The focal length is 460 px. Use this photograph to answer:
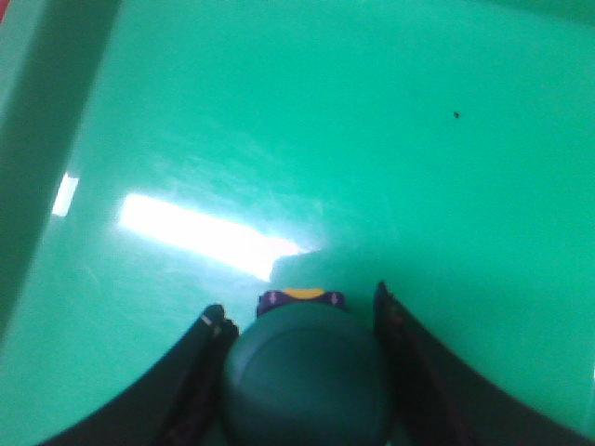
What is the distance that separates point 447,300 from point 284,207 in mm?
69

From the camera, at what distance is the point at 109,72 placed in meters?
0.186

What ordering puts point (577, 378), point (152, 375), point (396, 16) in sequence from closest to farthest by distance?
point (152, 375), point (577, 378), point (396, 16)

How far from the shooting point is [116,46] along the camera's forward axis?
7.37 inches

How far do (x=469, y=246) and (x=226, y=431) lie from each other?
0.381 ft

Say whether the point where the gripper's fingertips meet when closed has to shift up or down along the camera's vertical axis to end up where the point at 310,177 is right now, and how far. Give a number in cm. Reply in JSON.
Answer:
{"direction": "up", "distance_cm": 4.6}

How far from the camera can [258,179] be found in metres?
0.179

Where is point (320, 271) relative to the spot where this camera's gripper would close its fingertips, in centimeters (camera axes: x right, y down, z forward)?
(0.7, -0.9, 5.6)

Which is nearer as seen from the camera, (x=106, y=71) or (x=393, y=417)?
(x=393, y=417)

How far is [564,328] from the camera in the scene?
0.166 metres

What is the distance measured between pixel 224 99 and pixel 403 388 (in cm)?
13.3

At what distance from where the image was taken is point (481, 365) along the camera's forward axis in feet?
0.542

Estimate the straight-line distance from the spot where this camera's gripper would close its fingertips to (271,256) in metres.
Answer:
0.061

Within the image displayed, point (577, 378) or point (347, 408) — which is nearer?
point (347, 408)

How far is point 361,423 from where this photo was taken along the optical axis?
8.7cm

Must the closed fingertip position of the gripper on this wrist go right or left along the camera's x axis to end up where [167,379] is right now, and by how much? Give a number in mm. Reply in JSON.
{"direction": "left", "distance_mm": 25}

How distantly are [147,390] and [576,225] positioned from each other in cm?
16.1

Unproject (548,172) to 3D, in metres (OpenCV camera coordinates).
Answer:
(0.095, -0.015, 0.173)

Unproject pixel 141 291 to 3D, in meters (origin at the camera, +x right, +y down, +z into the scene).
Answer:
(-0.058, 0.030, 0.175)

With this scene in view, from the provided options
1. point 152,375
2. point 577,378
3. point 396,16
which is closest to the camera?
point 152,375

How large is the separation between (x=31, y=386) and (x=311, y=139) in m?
0.139

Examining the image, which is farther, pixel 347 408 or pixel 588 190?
pixel 588 190

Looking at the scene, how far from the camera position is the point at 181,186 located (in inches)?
7.06

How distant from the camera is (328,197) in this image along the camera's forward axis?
17.6 cm

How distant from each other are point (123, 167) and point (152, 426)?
5.20 inches

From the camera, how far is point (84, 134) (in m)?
0.182

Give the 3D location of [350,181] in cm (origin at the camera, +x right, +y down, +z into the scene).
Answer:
(2.2, -1.2, 17.6)
